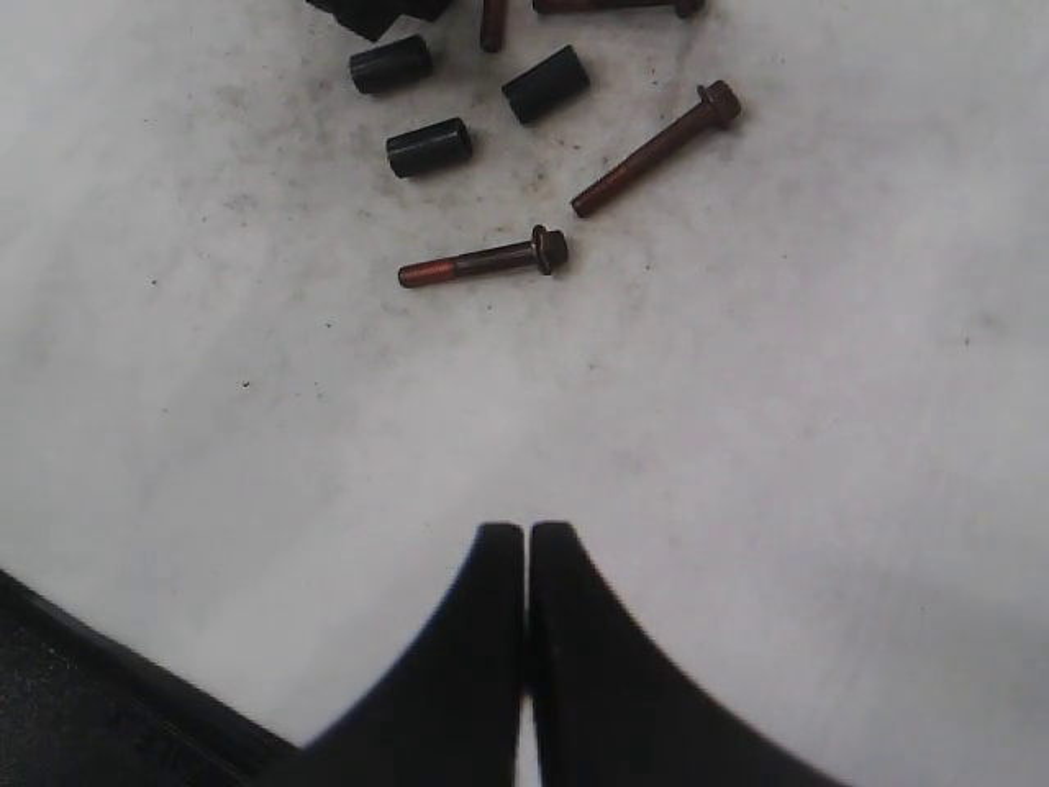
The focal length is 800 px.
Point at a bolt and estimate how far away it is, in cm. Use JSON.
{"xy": [718, 107], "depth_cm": 30.9}
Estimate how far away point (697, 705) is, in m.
0.072
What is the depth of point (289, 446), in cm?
35.2
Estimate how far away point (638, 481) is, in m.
0.303
